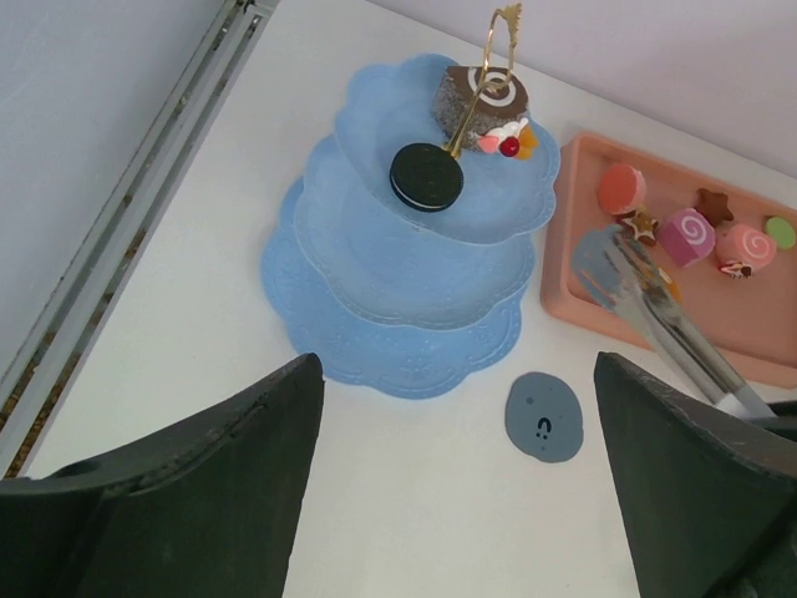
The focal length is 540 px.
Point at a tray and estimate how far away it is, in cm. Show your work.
Position in the image: (412, 279)
Edges: (298, 203), (496, 303)
Size in the image = √((496 − 298)² + (303 − 203)²) = 222 px
Actual size ≈ 17.2 cm
Depth = focal length × actual size ÷ size in the image = 540 × 17.2 ÷ 222 = 41.8 cm
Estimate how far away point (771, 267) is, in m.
0.662
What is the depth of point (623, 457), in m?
0.124
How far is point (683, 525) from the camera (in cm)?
9.1
